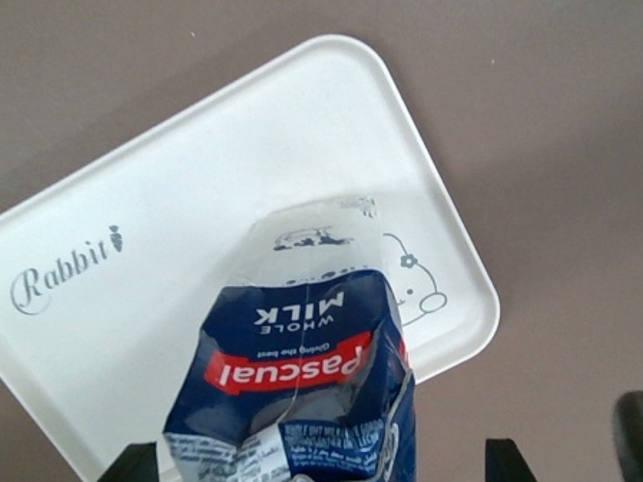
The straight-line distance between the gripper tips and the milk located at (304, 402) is 1.6 cm.
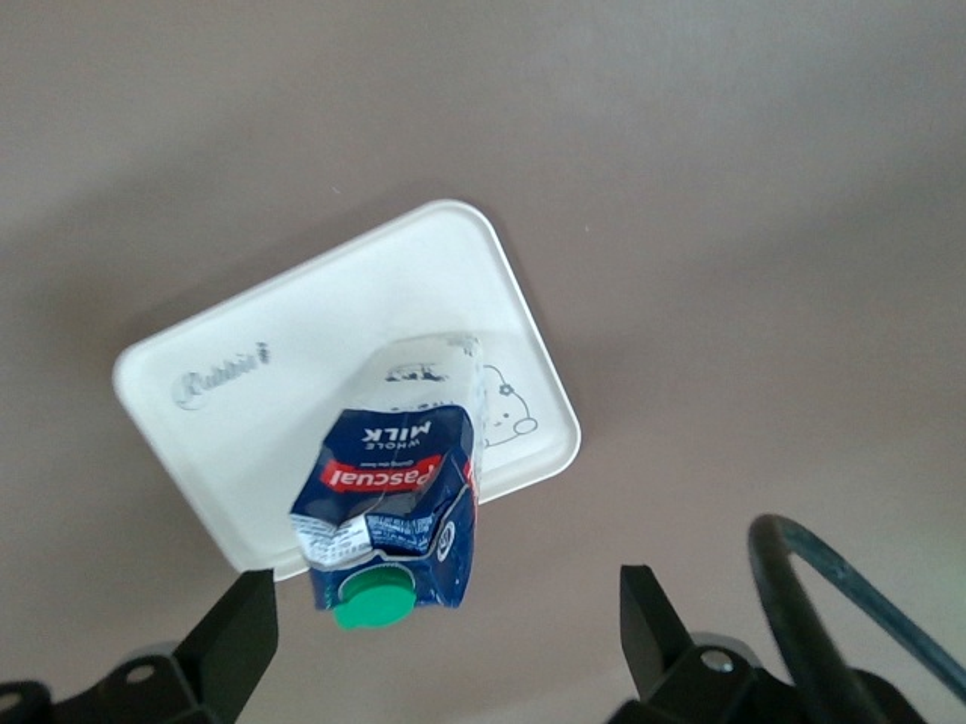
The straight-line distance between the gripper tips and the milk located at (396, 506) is 8.8 cm.
